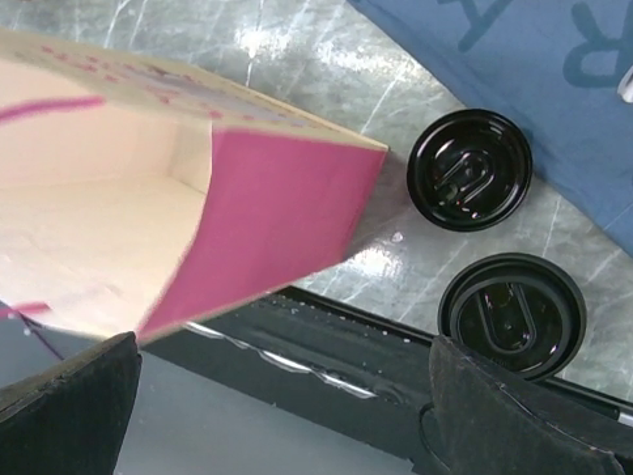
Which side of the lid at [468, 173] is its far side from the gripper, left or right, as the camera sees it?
right
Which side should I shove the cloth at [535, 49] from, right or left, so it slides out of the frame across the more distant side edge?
right
